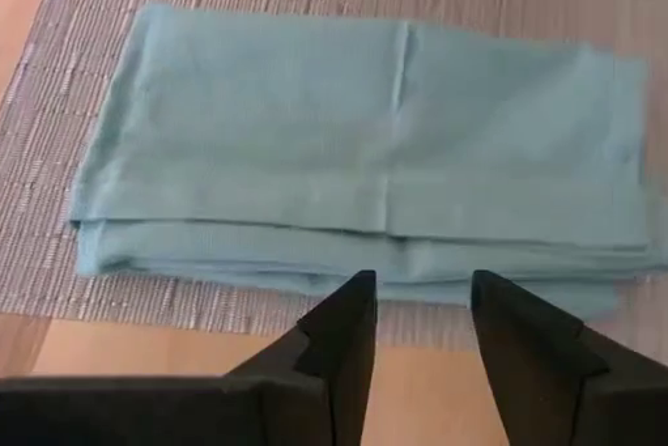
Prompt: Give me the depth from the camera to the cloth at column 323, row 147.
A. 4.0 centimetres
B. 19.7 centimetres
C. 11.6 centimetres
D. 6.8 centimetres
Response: B.

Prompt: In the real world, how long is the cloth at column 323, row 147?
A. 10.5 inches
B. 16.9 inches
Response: A.

